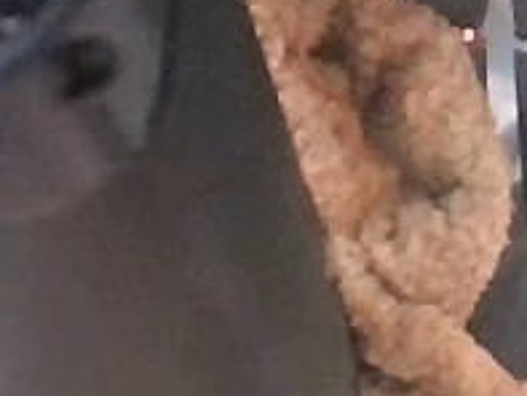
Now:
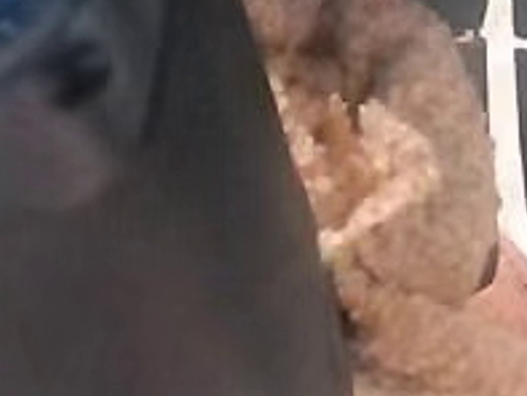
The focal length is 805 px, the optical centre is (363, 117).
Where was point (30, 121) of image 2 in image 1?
on the gripper
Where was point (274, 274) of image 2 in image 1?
on the gripper
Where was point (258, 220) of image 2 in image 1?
on the gripper
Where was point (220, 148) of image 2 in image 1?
on the gripper
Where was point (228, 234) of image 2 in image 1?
on the gripper
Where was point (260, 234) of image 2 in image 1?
on the gripper
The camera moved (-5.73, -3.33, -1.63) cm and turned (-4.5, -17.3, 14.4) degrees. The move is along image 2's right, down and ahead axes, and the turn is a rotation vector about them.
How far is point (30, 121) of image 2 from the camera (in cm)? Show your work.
In image 1: it moves with the camera, so can't triangulate
Estimated depth ≈ 5.1 cm
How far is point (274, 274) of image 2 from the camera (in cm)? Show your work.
In image 1: it moves with the camera, so can't triangulate
Estimated depth ≈ 7.3 cm
